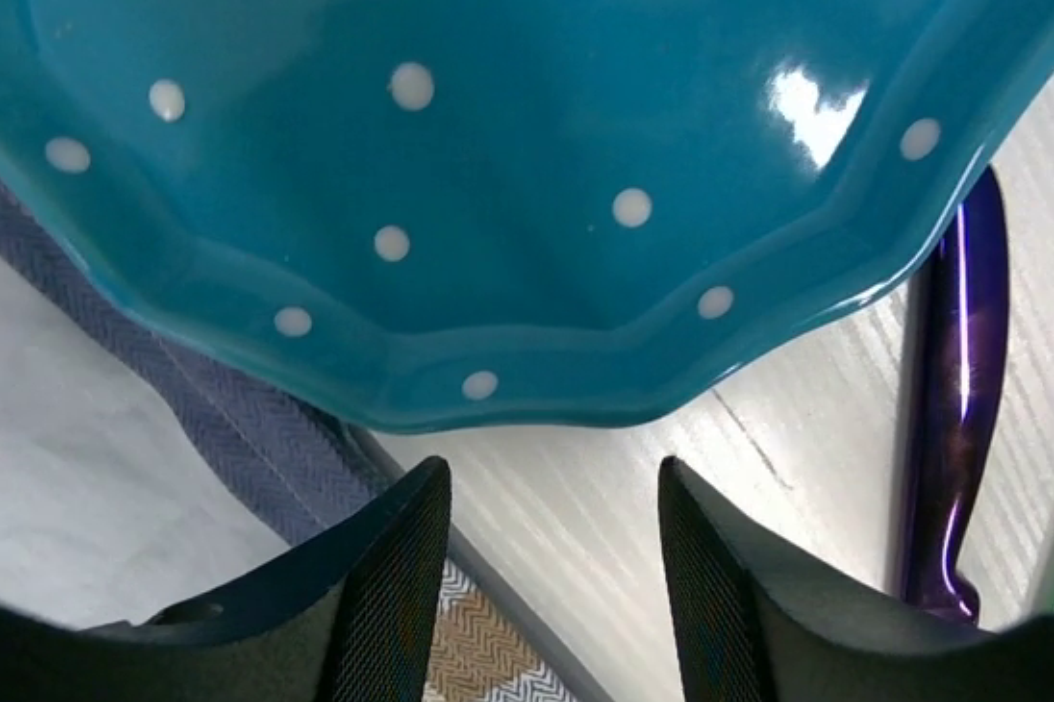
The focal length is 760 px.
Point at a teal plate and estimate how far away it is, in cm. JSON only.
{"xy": [441, 170], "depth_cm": 14.1}
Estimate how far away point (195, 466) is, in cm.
18.7
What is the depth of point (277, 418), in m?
0.17
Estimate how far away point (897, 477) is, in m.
0.17
